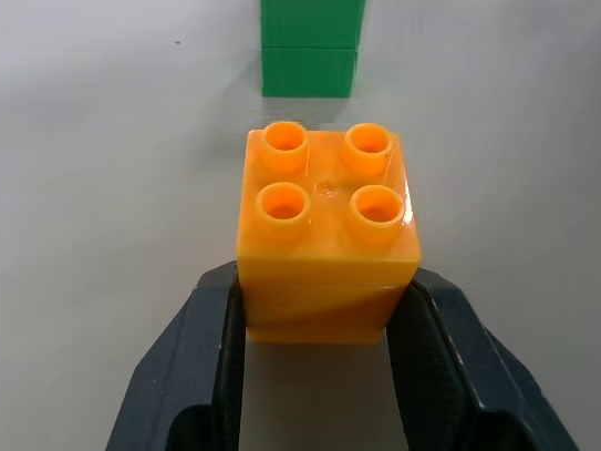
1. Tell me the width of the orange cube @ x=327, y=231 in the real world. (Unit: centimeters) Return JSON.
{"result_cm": 3.2}
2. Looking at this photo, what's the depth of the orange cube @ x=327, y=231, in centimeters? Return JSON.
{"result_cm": 7.8}
